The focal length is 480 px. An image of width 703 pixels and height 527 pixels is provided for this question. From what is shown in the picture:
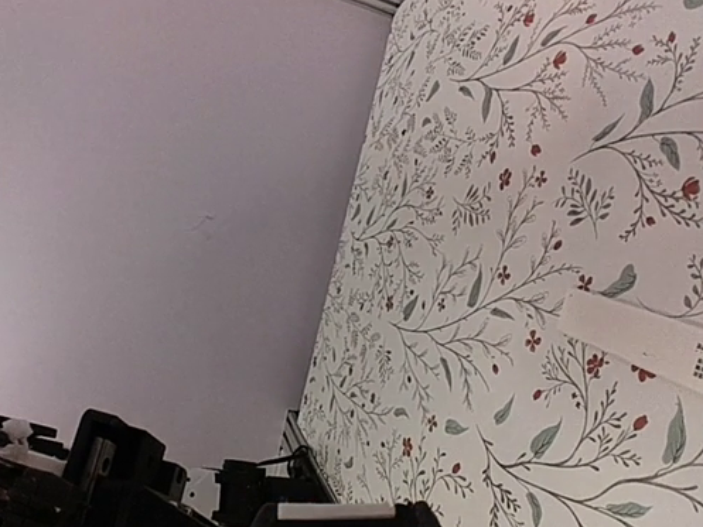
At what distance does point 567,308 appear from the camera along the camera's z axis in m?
0.271

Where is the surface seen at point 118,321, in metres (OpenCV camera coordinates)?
(-0.368, 0.090, 0.698)

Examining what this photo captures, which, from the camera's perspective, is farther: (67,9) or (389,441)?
(67,9)

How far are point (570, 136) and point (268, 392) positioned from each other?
64.0cm

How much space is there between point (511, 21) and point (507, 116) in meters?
0.102

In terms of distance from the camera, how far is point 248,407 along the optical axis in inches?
30.63

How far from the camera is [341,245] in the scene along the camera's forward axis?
725 millimetres

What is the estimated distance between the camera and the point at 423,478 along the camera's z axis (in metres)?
0.377

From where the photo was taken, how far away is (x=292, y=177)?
752 millimetres

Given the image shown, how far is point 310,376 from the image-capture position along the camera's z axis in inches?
29.17

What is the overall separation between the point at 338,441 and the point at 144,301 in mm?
373

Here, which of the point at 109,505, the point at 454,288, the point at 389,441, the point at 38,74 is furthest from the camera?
the point at 38,74

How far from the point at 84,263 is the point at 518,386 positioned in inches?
25.54

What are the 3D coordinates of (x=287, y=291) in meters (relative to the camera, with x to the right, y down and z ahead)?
(-0.102, 0.045, 0.770)

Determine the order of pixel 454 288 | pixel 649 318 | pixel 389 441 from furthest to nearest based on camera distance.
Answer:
pixel 389 441, pixel 454 288, pixel 649 318

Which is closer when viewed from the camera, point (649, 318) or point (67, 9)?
point (649, 318)

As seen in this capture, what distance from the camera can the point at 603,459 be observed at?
220 millimetres

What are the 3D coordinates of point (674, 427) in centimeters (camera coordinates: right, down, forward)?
(15.4, 7.6, 18.5)

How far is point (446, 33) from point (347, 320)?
0.383 metres

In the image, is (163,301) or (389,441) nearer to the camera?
(389,441)

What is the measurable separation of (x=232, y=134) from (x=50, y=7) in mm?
389

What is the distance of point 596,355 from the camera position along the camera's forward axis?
0.806 feet

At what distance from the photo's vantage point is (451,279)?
41.5 cm
